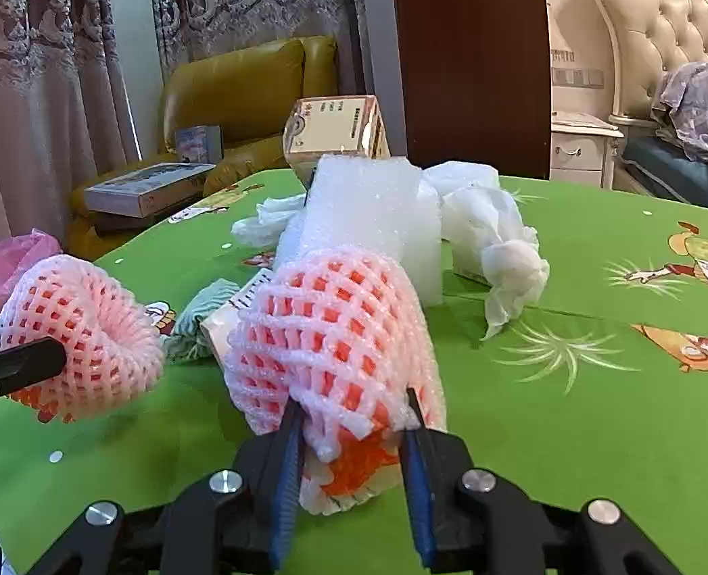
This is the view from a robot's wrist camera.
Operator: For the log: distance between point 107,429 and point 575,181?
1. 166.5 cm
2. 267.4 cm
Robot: 1. 166.5 cm
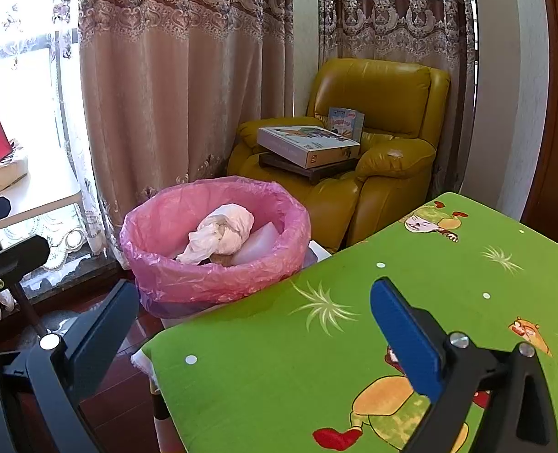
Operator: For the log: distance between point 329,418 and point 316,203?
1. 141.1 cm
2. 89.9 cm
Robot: 2. 89.9 cm
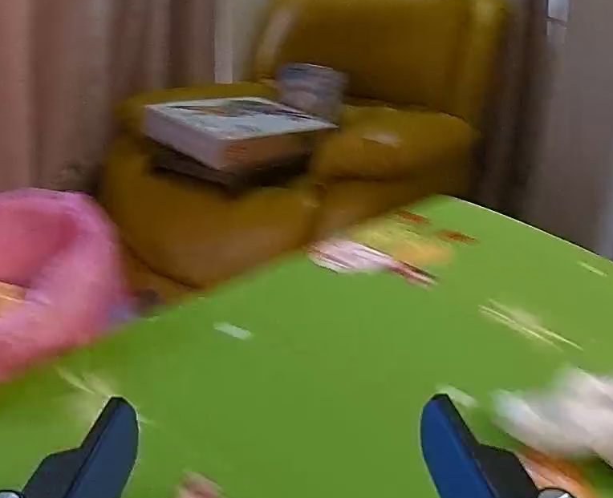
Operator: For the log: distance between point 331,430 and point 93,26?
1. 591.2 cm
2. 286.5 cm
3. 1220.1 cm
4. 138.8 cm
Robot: 4. 138.8 cm
